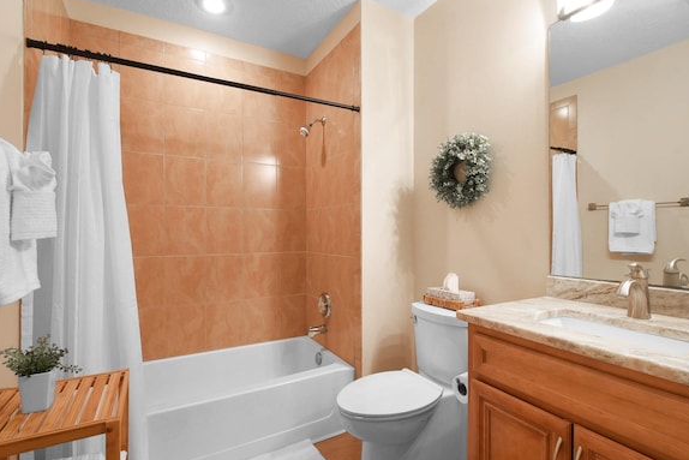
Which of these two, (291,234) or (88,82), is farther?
(291,234)

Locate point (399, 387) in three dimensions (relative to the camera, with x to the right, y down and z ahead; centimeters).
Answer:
(25, 73, 156)

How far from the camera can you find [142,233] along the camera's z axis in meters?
2.19

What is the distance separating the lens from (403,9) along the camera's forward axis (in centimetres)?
210

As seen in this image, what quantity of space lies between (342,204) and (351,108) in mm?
608

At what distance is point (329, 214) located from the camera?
2.40 meters

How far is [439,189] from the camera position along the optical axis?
1.82m

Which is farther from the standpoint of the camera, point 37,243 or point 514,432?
point 37,243

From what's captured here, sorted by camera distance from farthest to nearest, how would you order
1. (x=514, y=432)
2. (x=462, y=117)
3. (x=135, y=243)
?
1. (x=135, y=243)
2. (x=462, y=117)
3. (x=514, y=432)

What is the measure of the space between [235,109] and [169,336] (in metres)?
1.68

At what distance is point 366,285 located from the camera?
6.72ft

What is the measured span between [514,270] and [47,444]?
1.75 m

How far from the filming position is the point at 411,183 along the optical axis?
2.19m

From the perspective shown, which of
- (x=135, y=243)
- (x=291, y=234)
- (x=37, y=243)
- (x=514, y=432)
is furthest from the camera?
(x=291, y=234)

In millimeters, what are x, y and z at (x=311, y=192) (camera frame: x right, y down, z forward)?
(-267, -301, 2673)

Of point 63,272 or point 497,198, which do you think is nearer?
point 63,272

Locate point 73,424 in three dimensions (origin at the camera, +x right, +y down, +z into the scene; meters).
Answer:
(-0.71, 0.51, 0.86)

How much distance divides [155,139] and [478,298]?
2238 millimetres

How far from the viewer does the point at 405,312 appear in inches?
86.2

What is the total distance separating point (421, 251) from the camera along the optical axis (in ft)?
6.99

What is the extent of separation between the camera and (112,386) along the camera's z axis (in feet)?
3.54

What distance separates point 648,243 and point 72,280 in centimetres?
213

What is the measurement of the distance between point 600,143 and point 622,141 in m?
0.07
